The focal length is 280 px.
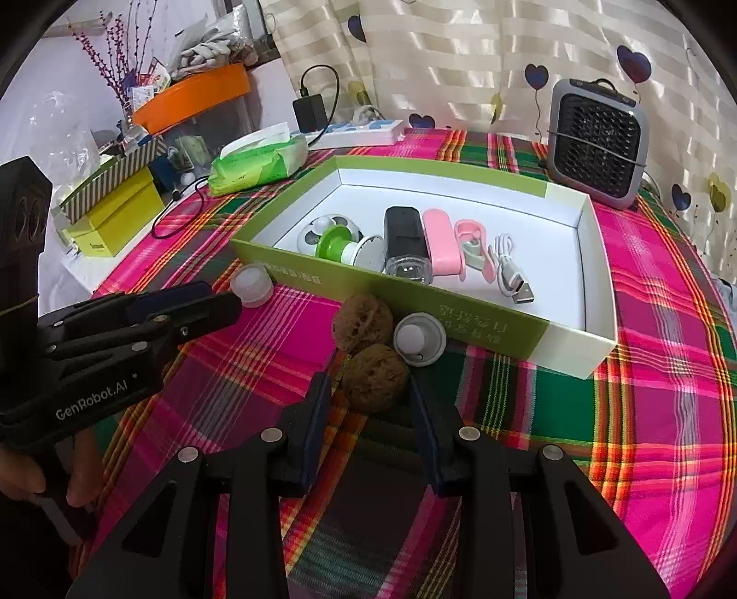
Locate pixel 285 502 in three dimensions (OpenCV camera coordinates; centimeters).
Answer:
(-3.6, 8.7, 10.2)

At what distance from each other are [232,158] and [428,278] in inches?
13.42

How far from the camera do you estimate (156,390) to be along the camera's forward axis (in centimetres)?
7.9

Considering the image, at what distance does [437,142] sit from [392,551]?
0.456 meters

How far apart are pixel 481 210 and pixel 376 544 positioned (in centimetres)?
23.9

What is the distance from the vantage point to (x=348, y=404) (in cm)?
13.0

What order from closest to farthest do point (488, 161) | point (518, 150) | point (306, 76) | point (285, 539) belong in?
point (285, 539), point (488, 161), point (518, 150), point (306, 76)

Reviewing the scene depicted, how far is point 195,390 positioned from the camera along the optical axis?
14.6 cm

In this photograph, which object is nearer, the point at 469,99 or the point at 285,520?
the point at 285,520

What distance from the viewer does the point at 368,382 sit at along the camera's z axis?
0.370 ft

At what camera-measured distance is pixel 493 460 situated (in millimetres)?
64

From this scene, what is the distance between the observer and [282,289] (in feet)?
0.627

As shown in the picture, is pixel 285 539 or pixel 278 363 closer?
pixel 285 539

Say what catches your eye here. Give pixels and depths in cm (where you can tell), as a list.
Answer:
- open green box (460, 314): 12.6 cm
- plaid-covered tabletop (645, 414)
- small white knob (419, 338): 11.7 cm

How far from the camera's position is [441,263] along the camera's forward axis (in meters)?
0.159

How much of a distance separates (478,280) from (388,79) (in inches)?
16.16

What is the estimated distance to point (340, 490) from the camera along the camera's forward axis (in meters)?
0.104

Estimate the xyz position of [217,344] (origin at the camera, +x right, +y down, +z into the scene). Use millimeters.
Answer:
(-98, 23, 167)
